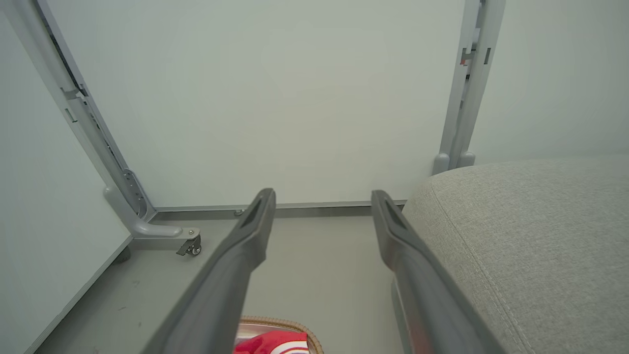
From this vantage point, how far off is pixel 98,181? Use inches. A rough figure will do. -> Pixel 98,181 sits 25 inches from the camera.
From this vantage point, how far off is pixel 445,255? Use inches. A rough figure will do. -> Pixel 445,255 sits 12 inches from the camera.
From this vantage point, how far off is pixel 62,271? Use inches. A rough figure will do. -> Pixel 62,271 sits 21 inches from the camera.
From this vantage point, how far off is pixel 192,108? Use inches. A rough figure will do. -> Pixel 192,108 sits 26 inches from the camera.
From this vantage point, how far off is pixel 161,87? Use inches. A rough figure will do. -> Pixel 161,87 sits 24 inches from the camera.
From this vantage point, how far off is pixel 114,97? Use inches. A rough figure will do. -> Pixel 114,97 sits 25 inches from the camera.
